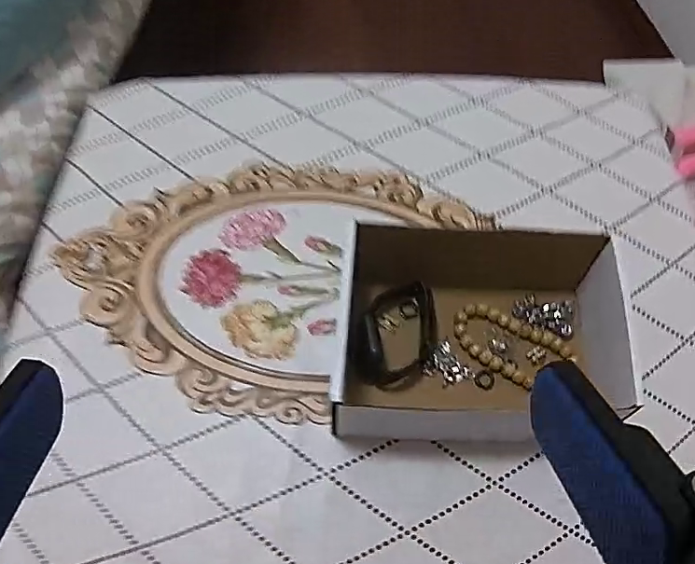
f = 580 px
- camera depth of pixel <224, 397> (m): 0.37
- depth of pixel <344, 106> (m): 0.50
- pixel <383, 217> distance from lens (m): 0.44
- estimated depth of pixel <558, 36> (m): 1.25
